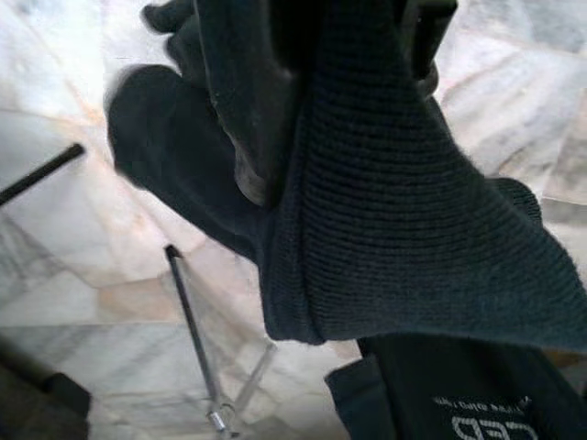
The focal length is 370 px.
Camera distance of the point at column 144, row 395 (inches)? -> 41.7 in
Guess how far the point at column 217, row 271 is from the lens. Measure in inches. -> 34.3 in
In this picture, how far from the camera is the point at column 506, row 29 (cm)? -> 65.1 cm
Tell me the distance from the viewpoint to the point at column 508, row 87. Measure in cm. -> 70.1 cm
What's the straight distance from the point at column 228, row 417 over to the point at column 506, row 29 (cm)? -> 86.7 cm
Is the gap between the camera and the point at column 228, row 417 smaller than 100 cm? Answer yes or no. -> yes
